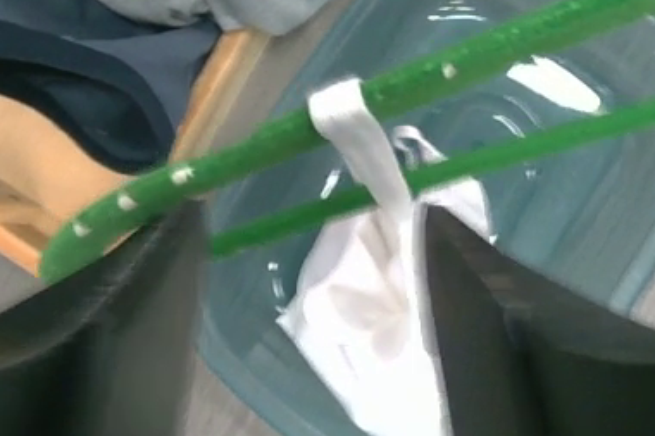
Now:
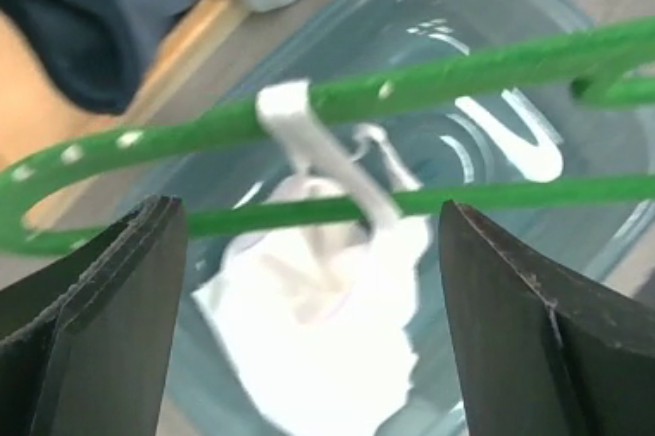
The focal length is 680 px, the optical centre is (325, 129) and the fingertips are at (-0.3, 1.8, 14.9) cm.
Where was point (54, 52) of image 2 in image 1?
[86, 126]
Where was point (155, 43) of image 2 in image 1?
[187, 88]
